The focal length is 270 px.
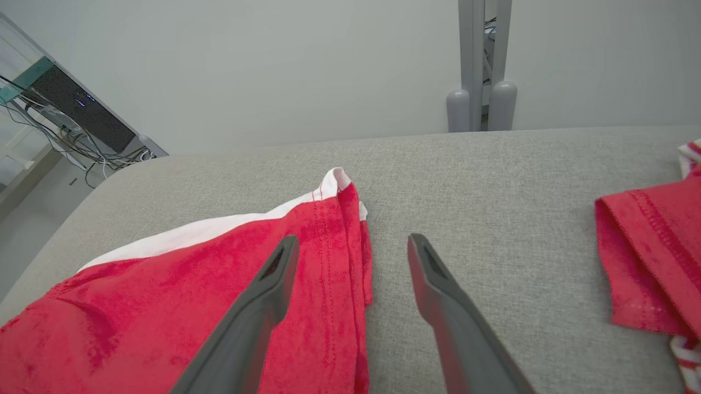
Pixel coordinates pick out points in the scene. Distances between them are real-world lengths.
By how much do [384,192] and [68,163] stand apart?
6.346ft

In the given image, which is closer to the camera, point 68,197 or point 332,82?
point 332,82

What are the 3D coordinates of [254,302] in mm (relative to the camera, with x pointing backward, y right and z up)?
(-74, -26, -30)

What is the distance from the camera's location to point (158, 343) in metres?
0.177

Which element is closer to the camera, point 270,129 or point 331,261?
point 331,261

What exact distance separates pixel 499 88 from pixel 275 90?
42.3cm

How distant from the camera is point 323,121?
1.964ft

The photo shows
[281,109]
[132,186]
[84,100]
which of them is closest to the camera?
[132,186]

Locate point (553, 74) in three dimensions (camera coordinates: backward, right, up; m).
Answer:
(-0.396, 0.310, 0.183)

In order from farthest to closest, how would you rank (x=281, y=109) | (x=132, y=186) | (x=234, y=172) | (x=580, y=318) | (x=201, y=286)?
(x=281, y=109)
(x=132, y=186)
(x=234, y=172)
(x=201, y=286)
(x=580, y=318)

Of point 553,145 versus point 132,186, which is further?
point 132,186

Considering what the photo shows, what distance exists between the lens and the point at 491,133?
0.255m

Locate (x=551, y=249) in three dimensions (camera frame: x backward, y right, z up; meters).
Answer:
(-0.162, 0.124, -0.033)

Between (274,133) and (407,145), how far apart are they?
0.478 metres

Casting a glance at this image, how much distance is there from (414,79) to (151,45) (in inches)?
21.27

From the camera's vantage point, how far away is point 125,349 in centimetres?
18.0

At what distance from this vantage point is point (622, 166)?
187 millimetres

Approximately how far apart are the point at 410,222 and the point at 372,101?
375mm

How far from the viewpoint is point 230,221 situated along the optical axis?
0.247m

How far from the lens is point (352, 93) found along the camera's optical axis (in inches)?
20.44

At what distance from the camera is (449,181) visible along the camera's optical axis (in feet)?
0.732

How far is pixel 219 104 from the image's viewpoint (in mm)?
642

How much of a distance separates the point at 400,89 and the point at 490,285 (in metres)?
0.408
